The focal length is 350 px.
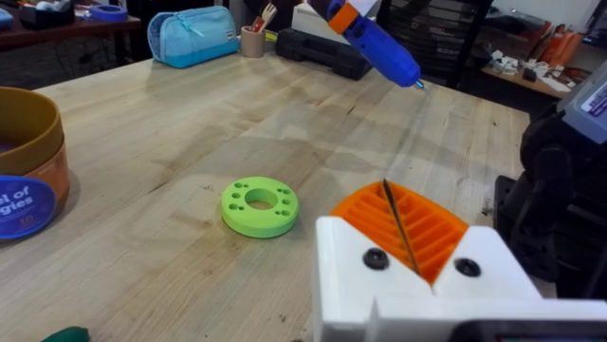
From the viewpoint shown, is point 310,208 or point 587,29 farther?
point 587,29

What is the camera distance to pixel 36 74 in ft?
7.185

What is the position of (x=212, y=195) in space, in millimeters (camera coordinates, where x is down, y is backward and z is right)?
(25, -422, -107)

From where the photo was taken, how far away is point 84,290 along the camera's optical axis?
298mm

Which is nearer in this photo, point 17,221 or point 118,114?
point 17,221

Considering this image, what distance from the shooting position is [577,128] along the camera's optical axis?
35.6 centimetres

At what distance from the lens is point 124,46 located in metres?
2.389

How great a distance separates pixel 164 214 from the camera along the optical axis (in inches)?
15.09

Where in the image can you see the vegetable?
(65, 334)

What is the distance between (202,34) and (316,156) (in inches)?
16.30

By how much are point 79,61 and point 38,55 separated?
0.271 metres

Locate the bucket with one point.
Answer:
(28, 161)

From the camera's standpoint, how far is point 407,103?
769 mm

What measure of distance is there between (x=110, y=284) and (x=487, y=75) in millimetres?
1796

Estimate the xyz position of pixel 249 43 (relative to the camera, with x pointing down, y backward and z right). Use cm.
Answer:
(-31.5, -82.9, -12.2)

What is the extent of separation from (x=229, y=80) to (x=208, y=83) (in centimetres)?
4.8

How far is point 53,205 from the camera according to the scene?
0.338m

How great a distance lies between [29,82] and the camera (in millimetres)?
2095
